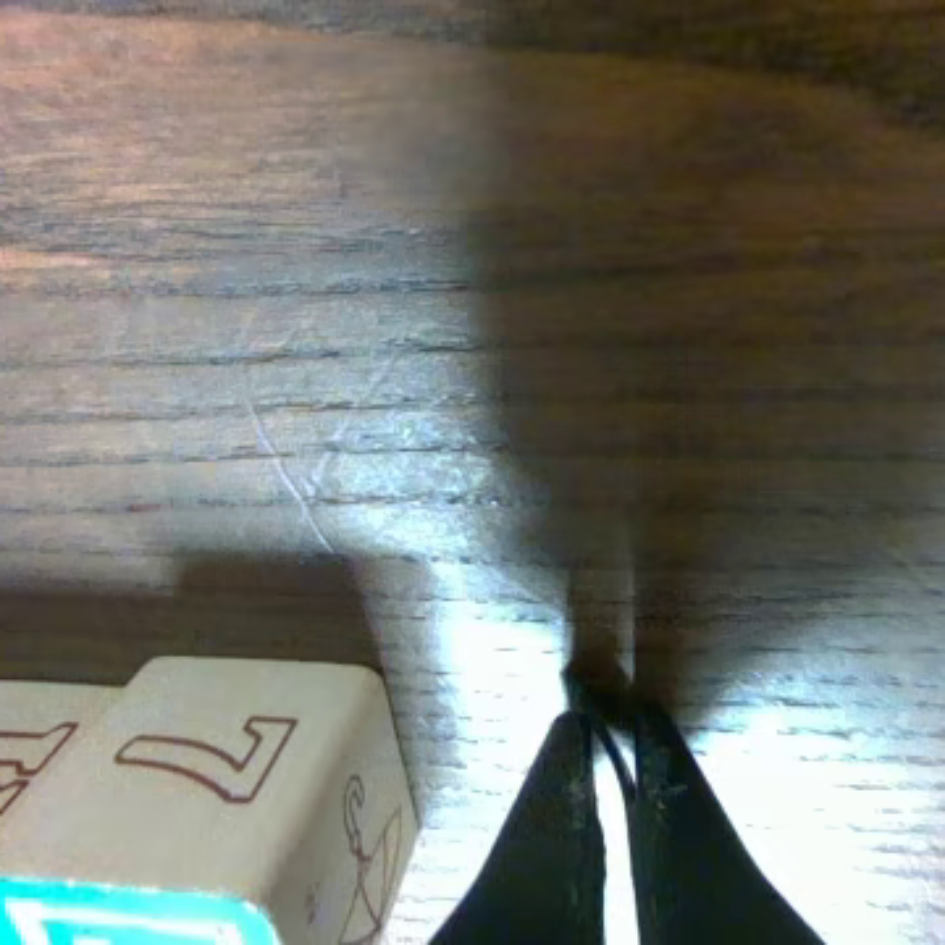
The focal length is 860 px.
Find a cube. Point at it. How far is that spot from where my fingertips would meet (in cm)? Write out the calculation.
Where the fingertips would meet: pixel (583, 782), depth ~ 9.5 cm
Cube: pixel (216, 828), depth ~ 7.8 cm
Ahead = object depth - fingertip depth = 7.8 - 9.5 = -1.7 cm
Right of the fingertips ~ -3.4 cm
Down from the fingertips ~ -0.2 cm
Distance = sqrt(ahead**2 + right**2 + down**2) = sqrt((-1.7)**2 + (-3.4)**2 + (-0.2)**2) = 3.8 cm
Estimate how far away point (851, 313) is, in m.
0.07
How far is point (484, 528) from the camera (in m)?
0.09
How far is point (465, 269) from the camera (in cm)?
7.4
